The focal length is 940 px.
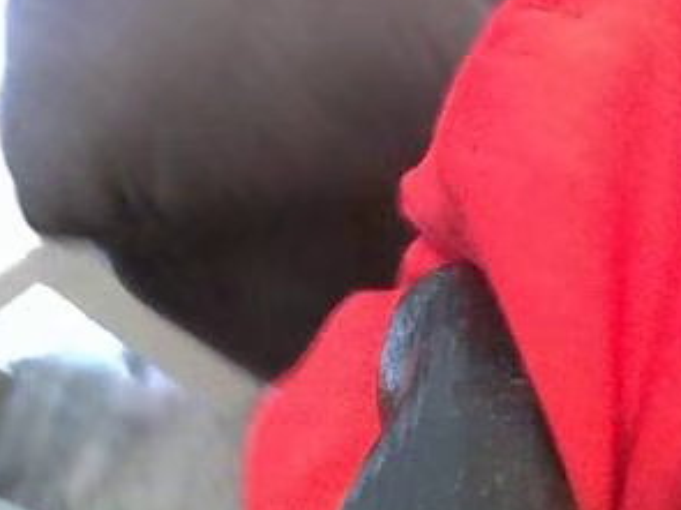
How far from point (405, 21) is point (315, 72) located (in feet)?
0.183

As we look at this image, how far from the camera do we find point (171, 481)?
1.018 meters

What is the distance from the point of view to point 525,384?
0.197 feet

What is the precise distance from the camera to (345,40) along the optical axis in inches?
17.69

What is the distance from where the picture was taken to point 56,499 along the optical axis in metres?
1.080

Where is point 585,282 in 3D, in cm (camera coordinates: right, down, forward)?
(1.6, 0.2, 6.1)

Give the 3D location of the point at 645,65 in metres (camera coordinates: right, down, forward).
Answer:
(0.023, -0.015, 0.070)

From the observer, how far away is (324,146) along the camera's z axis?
45.6 centimetres

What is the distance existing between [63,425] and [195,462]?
0.200 metres

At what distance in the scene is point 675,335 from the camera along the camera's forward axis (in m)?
0.058

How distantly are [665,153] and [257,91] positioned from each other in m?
0.393

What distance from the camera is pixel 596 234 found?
62mm

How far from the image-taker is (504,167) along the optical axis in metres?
0.070

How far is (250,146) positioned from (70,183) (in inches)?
3.40

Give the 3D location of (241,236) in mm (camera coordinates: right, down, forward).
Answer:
(-49, -10, 492)

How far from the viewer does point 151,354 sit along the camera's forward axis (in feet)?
2.924
